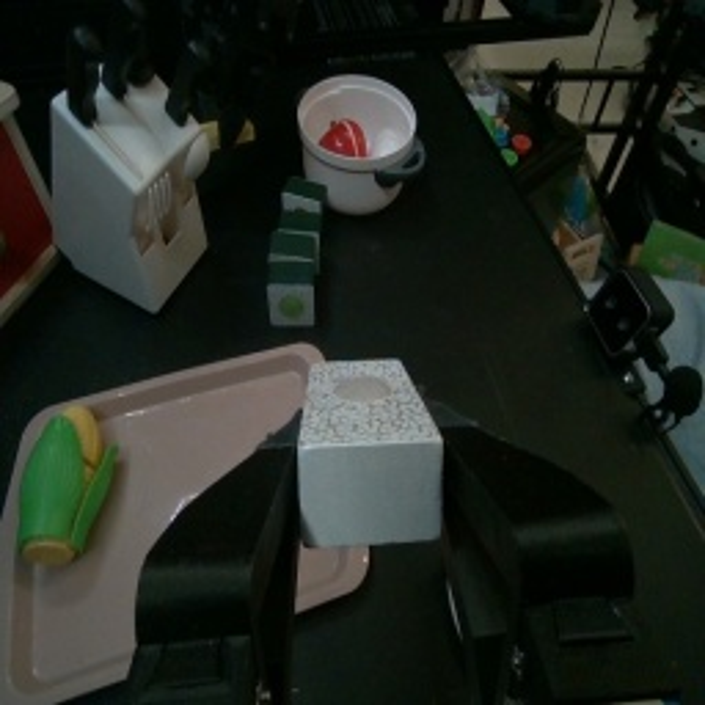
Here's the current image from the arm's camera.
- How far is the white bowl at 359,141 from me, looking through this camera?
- 49.3cm
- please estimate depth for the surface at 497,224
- 48.8cm
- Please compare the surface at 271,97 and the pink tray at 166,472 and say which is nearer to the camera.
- The pink tray at 166,472
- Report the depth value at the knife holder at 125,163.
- 32.3cm
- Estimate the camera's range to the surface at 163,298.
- 40.6cm
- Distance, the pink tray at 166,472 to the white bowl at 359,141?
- 33.4cm
